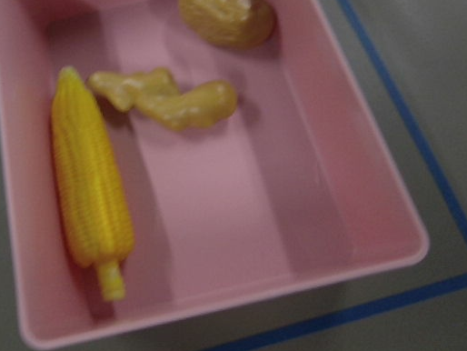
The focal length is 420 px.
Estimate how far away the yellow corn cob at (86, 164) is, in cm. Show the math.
True size ≈ 19.2 cm
Opposite edges: (69, 67), (111, 300)
Size in the image = sqrt((111 - 69)^2 + (300 - 67)^2) = 237 px
Distance = focal length * true size / size in the image = 420 * 19.2 / 237 = 34.0 cm
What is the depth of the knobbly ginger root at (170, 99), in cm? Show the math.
True size ≈ 12.7 cm
Opposite edges: (88, 83), (233, 112)
Size in the image = sqrt((233 - 88)^2 + (112 - 83)^2) = 148 px
Distance = focal length * true size / size in the image = 420 * 12.7 / 148 = 36.0 cm
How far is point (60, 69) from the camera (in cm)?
39.0
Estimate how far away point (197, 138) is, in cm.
36.5
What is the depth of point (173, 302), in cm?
32.4
